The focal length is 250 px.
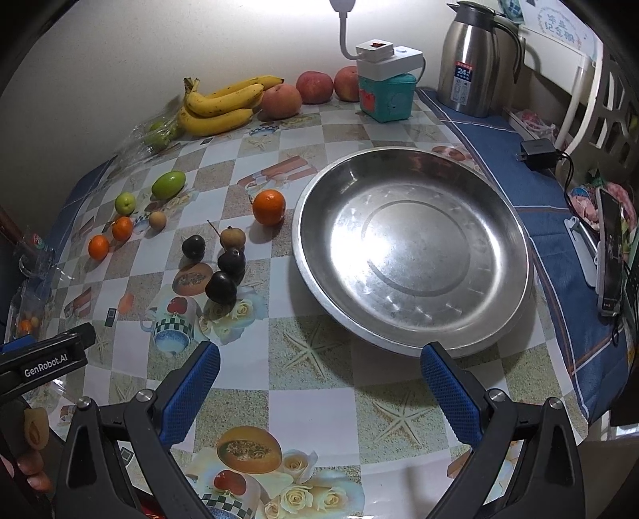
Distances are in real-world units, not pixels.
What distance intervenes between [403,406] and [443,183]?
24.0cm

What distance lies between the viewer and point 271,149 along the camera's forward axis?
32.3cm

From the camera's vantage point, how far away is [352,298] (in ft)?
0.667

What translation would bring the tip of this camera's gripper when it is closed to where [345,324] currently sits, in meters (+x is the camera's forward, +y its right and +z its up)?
(0.033, 0.017, 0.003)

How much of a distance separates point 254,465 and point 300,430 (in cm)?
4.9

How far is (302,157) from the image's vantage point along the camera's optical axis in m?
0.303

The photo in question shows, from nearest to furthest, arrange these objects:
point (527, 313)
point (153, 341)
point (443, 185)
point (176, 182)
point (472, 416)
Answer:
point (472, 416) < point (527, 313) < point (153, 341) < point (443, 185) < point (176, 182)

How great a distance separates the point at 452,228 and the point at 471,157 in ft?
0.539

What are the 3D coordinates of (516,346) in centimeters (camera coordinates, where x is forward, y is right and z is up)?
(16.1, 18.0, -6.6)

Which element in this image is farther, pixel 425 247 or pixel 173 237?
pixel 173 237

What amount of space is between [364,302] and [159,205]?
32.2cm

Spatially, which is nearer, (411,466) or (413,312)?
(411,466)

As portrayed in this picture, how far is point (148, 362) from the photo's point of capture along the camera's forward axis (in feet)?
0.626

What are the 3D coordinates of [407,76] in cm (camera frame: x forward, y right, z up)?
(26.8, 13.8, 30.7)

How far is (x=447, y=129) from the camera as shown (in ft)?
1.053

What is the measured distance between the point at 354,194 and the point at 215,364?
0.220 m

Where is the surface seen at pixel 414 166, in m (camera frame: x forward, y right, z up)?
(0.253, 0.114, 0.128)

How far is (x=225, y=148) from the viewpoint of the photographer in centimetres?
34.2

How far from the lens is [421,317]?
190 millimetres

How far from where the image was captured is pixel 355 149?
30.0cm

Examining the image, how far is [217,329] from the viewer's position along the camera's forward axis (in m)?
0.204

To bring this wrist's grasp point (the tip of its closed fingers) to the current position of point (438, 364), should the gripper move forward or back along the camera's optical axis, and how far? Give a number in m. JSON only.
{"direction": "back", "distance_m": 0.039}

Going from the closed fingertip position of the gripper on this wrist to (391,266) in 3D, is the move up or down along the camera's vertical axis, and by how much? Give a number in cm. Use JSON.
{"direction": "up", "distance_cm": 4.4}

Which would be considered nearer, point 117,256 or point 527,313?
point 527,313

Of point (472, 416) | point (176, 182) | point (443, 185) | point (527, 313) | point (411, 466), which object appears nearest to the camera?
point (472, 416)

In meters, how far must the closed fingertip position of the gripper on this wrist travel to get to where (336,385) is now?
0.065

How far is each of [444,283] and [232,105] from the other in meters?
0.437
